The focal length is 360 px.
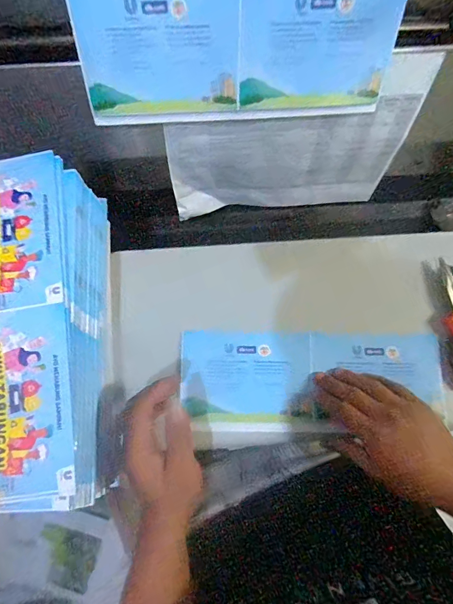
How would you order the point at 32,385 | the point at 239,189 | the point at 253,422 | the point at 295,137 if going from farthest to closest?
the point at 239,189
the point at 295,137
the point at 253,422
the point at 32,385

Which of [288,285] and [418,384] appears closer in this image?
[418,384]

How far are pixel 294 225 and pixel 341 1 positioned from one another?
0.317m

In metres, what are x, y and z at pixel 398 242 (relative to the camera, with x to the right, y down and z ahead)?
(0.216, -0.074, 0.465)

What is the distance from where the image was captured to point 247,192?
0.524 metres

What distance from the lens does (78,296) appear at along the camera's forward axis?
32.7 centimetres

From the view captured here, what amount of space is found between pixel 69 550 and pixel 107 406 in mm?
833

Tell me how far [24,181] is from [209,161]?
226 mm

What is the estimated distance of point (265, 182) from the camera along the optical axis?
0.510 meters

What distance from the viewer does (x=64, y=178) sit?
34.5 cm

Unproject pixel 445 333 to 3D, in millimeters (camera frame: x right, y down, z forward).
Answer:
(257, 39, 430)

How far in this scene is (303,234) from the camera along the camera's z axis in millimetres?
637

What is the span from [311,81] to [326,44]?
0.105 ft

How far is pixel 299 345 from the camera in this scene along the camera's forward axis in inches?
17.23

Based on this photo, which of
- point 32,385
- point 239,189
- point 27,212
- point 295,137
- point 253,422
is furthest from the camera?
point 239,189

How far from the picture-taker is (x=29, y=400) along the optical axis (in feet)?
0.935

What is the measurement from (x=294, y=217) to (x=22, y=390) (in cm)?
49.4

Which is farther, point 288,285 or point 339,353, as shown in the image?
point 288,285

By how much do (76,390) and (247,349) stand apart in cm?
19.7

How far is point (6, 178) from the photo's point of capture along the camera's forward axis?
340mm

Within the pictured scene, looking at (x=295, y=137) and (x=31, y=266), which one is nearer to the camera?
(x=31, y=266)

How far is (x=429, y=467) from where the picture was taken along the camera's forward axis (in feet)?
1.179

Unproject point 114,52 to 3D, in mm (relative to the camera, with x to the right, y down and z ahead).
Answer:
(-108, -238, 353)
